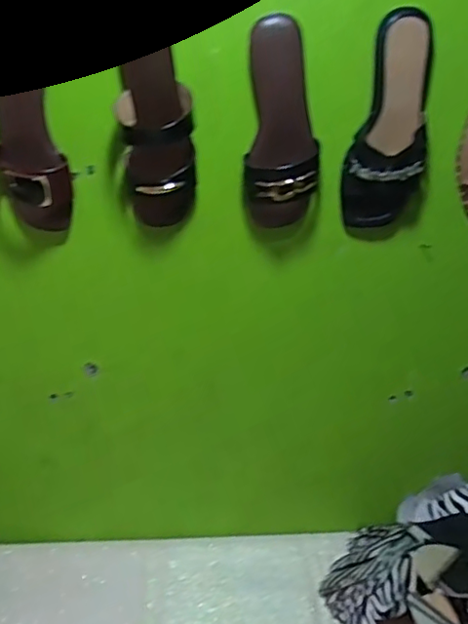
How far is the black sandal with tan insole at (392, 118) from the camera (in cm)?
71.4
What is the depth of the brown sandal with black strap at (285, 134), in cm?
71.6
